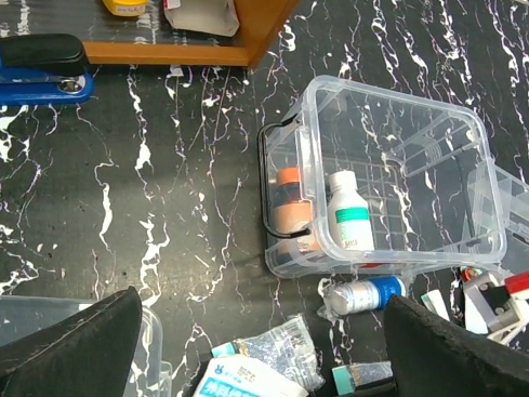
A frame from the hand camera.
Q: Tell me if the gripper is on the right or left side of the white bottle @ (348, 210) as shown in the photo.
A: Left
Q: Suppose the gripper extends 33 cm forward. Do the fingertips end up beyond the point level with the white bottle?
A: Yes
